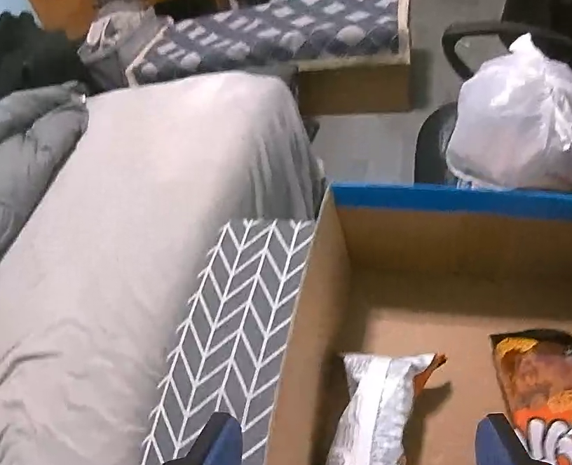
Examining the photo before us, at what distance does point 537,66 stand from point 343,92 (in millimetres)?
1006

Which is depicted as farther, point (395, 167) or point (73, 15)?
point (73, 15)

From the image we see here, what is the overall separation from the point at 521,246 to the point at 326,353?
0.553 ft

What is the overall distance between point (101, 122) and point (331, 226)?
1154 mm

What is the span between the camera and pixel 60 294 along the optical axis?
847mm

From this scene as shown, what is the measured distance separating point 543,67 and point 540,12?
43.1cm

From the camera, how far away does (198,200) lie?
0.884 meters

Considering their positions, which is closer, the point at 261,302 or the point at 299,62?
the point at 261,302

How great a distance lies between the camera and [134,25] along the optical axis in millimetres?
1693

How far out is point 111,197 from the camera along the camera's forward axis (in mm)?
980

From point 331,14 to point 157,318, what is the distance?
4.119ft

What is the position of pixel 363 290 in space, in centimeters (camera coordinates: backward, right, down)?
(-35.7, 6.5, 4.8)

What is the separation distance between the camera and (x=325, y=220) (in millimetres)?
293

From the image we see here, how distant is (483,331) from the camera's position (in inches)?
12.11

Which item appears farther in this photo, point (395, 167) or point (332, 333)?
point (395, 167)

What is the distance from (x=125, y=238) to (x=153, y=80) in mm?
979

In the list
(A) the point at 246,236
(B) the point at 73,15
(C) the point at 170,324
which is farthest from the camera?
(B) the point at 73,15

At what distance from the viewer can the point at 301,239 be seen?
0.421m

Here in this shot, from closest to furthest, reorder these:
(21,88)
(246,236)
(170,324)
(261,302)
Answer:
(261,302)
(246,236)
(170,324)
(21,88)

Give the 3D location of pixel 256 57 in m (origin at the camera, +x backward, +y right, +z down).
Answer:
(-1.449, -0.120, -0.625)

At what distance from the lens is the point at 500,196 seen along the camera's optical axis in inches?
10.28

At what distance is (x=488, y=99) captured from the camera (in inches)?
22.45

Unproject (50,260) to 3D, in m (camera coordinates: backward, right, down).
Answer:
(-0.922, -0.570, 0.043)
